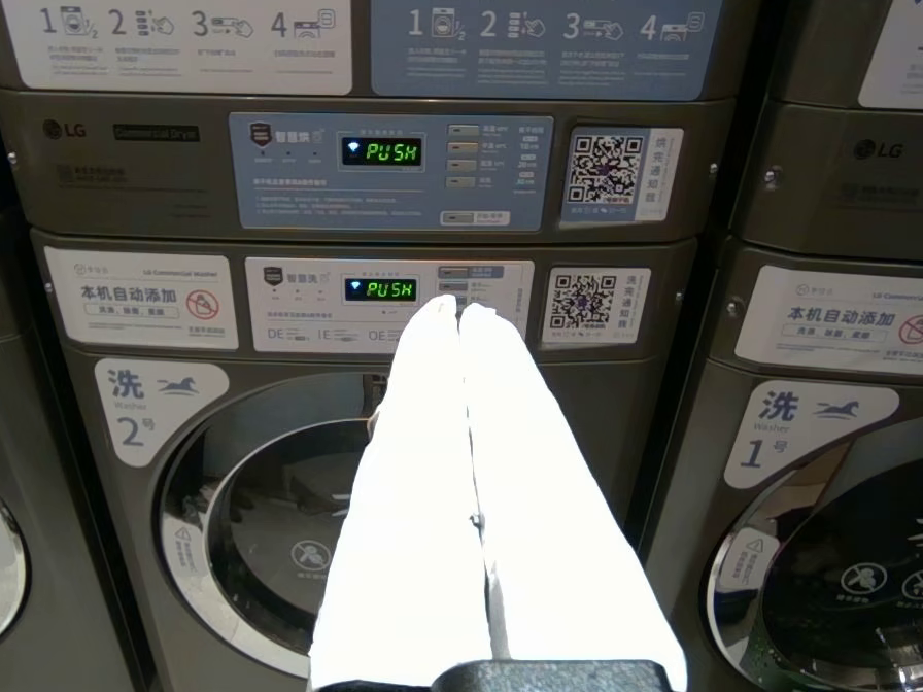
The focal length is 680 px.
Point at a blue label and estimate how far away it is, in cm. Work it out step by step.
Position in the image: (471, 44)
Opposite edges: (372, 46), (712, 46)
Apparent span = 712 − 372 = 340 px
True span ≈ 28.2 cm
Depth = focal length × true span / apparent span = 680 × 28.2 / 340 = 56.4 cm
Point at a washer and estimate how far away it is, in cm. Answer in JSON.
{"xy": [851, 544], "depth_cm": 82.7}
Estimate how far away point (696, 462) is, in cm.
79.4
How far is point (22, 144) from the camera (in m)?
0.605
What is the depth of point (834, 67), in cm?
56.1
